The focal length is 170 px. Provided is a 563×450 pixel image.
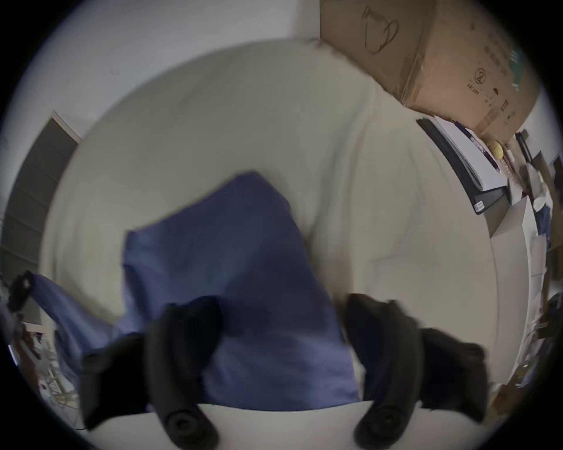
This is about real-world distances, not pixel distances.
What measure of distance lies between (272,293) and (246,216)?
2.27 inches

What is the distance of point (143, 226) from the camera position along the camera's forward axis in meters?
0.128

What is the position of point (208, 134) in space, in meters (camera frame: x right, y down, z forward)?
(-0.083, -0.103, 0.160)

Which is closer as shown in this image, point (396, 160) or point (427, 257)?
point (427, 257)

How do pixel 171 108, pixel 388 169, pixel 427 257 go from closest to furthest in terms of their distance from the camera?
1. pixel 427 257
2. pixel 388 169
3. pixel 171 108

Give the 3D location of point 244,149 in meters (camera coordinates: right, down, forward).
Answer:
(-0.035, -0.072, 0.145)

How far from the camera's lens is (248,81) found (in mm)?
206

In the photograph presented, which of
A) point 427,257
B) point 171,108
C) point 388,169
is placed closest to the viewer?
point 427,257

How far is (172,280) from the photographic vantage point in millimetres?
113

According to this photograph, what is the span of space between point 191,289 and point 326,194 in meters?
0.126

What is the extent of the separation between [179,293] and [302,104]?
0.232 meters

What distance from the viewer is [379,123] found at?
5.80 inches

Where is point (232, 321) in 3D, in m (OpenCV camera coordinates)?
(-0.033, 0.065, 0.098)

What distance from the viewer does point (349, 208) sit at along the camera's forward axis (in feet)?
0.382

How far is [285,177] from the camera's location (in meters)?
0.130

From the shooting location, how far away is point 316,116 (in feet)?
0.507

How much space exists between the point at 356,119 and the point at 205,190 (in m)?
0.175

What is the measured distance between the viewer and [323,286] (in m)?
0.102

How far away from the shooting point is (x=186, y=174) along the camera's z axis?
143 millimetres

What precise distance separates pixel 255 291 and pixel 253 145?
12.7 cm

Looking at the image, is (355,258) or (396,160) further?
(396,160)

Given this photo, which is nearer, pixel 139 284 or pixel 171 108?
pixel 139 284

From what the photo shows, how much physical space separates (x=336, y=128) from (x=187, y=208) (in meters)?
0.161
